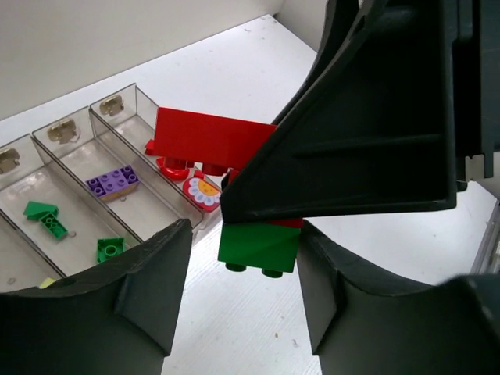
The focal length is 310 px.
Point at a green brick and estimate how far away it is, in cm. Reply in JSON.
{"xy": [266, 246], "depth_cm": 12.6}
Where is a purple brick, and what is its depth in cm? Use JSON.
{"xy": [110, 185], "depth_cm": 41.5}
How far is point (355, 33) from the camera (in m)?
0.105
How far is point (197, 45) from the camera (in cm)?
63.8
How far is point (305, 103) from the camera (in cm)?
10.9
